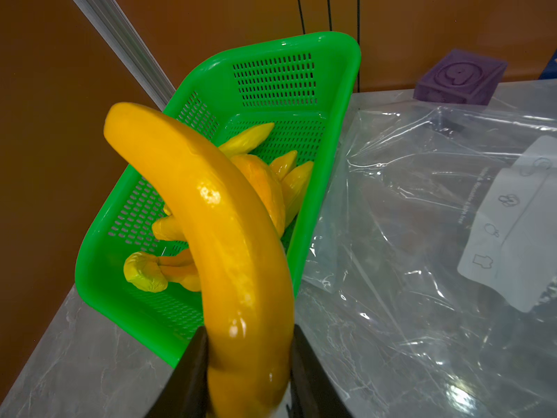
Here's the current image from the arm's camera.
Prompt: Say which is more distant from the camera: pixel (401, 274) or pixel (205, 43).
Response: pixel (205, 43)

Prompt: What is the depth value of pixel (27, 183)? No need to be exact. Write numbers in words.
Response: three hundred twenty-four millimetres

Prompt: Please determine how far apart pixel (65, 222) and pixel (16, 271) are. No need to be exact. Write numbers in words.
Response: ninety-six millimetres

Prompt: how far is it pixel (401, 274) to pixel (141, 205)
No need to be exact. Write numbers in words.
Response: three hundred twenty-eight millimetres

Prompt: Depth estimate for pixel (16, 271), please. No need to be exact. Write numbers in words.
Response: three hundred twenty-five millimetres

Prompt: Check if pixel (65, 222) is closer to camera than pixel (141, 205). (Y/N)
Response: N

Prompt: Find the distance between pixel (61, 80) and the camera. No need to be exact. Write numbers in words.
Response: three hundred forty-eight millimetres

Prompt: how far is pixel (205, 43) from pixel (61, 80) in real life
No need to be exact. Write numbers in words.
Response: two hundred fifty-three millimetres

